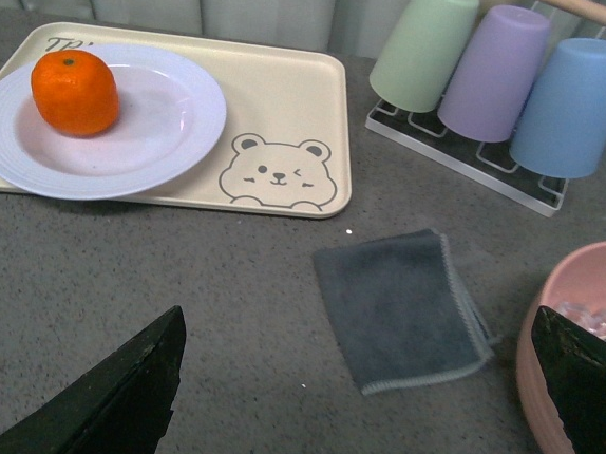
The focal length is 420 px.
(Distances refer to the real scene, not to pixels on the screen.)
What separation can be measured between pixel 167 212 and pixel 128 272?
0.068 meters

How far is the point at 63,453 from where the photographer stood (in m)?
0.062

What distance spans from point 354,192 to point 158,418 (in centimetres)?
35.5

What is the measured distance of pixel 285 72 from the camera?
20.95 inches

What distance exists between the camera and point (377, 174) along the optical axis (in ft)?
1.460

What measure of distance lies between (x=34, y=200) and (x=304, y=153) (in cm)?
25.7

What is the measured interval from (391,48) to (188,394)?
1.162ft

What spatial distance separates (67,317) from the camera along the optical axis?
317mm

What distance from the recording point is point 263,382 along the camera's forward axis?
30.4 cm

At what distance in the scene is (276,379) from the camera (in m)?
0.307

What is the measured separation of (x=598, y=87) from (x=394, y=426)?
1.030 feet

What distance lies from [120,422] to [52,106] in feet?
1.275

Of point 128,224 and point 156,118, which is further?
point 156,118

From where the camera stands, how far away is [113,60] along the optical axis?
47.4 centimetres

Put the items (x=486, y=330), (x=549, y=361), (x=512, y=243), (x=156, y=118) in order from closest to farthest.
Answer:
(x=549, y=361) < (x=486, y=330) < (x=512, y=243) < (x=156, y=118)

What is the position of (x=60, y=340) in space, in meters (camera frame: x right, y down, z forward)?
(-0.175, 0.082, 0.307)

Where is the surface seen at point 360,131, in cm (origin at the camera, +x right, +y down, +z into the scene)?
(6.7, -11.1, 48.5)

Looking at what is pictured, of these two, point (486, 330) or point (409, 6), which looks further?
point (409, 6)

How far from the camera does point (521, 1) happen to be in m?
0.373

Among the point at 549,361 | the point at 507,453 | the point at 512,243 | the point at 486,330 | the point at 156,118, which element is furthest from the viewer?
the point at 156,118

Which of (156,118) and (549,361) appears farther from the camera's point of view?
(156,118)

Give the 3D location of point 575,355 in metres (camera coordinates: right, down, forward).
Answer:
(0.056, 0.026, 0.084)

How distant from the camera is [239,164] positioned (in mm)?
430
